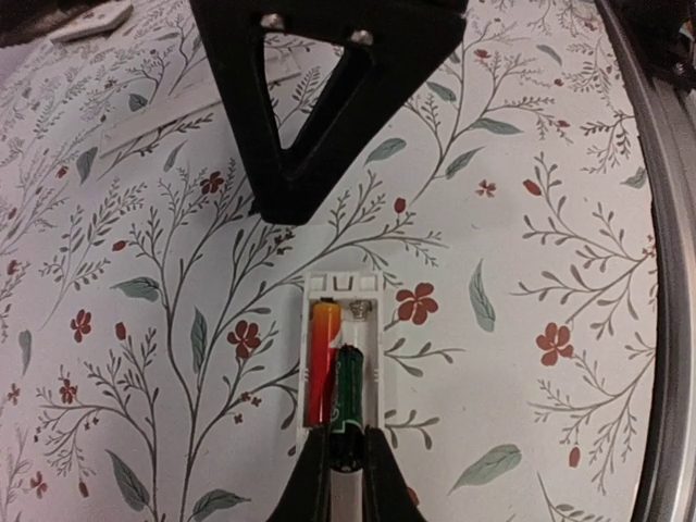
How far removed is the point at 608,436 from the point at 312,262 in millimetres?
152

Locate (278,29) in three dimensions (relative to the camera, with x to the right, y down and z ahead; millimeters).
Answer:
(-15, -52, 73)

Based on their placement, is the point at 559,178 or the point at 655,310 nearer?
the point at 655,310

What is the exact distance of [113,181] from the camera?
0.199 metres

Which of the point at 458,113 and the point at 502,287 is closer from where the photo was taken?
the point at 502,287

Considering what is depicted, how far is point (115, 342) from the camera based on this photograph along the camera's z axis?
154 mm

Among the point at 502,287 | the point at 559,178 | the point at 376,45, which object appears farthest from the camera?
the point at 559,178

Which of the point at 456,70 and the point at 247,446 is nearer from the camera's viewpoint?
the point at 247,446

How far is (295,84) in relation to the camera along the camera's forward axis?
21.8cm

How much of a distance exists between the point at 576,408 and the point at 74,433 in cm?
22.9

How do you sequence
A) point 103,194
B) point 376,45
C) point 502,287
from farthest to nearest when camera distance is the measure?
point 103,194 → point 502,287 → point 376,45

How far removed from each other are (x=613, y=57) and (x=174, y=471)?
0.401 m

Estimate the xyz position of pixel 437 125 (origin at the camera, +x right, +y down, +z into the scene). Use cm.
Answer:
(5.1, -7.2, 19.3)

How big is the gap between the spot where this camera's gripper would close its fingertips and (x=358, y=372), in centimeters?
2.2

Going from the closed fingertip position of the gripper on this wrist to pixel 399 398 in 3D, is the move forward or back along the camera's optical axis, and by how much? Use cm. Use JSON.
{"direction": "forward", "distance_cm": 4.1}

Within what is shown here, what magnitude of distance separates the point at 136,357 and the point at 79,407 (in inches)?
1.73

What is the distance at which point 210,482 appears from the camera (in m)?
0.124

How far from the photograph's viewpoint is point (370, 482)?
6.8 centimetres

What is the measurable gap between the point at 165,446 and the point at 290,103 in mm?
195

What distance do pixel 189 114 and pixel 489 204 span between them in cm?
19.0

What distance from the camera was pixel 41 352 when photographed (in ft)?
0.502

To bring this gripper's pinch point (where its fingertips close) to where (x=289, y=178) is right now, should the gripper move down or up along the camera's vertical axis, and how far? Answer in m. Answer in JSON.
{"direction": "up", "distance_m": 0.075}

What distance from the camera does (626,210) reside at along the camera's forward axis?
16.1 centimetres

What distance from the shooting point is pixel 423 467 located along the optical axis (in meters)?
0.122

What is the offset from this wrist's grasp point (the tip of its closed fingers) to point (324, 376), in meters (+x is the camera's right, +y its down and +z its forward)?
(-0.007, -0.011, 0.026)

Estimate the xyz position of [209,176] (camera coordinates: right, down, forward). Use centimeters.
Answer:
(-7.4, -4.3, 19.1)

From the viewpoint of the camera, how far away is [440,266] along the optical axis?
0.514 ft
